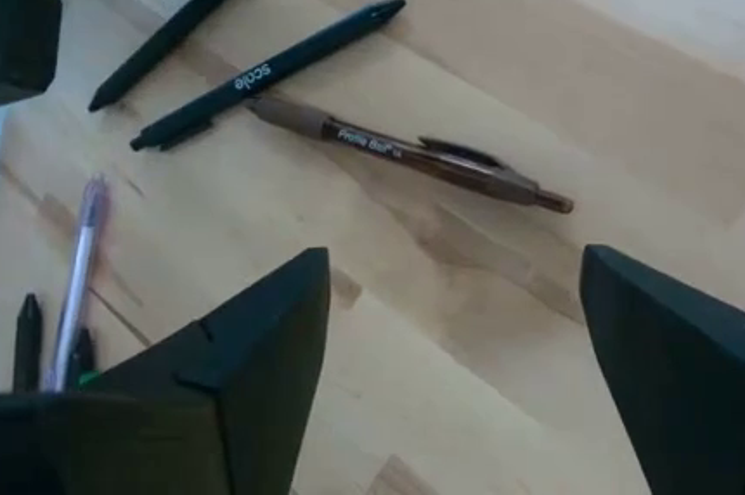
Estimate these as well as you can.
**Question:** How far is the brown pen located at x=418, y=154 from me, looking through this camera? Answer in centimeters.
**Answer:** 21.2cm.

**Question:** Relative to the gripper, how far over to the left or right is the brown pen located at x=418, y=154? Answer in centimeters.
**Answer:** Left 1.0cm.

